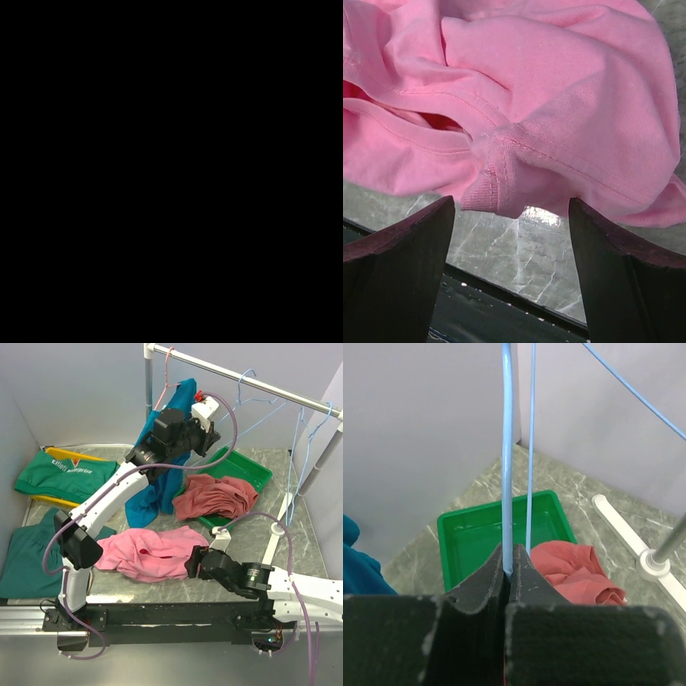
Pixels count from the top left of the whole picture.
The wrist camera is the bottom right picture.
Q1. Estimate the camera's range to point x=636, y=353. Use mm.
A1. About 458 mm

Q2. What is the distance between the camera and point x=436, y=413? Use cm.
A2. About 51.0 cm

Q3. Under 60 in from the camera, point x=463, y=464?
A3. Yes

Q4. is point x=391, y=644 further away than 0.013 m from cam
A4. Yes

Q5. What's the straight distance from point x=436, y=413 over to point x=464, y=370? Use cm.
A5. About 9.7 cm

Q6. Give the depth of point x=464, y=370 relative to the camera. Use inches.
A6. About 20.2 in

